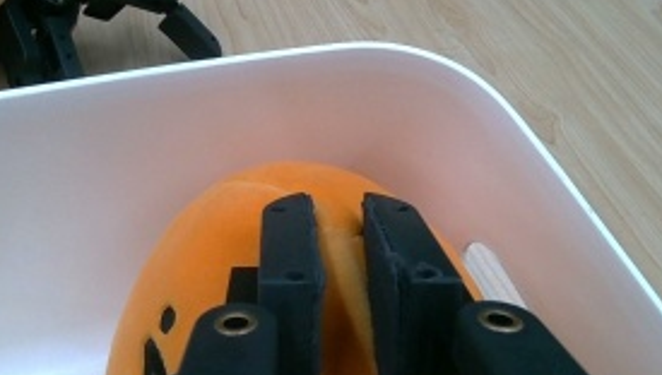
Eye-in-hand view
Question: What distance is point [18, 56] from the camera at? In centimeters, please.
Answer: 24.0 centimeters

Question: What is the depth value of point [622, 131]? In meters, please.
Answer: 0.355 meters

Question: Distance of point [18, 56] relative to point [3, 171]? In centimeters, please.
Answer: 13.0 centimeters

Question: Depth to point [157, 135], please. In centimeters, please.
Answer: 14.8 centimeters

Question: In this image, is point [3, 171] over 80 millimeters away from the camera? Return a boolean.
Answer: true

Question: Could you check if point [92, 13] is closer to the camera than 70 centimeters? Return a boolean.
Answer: true

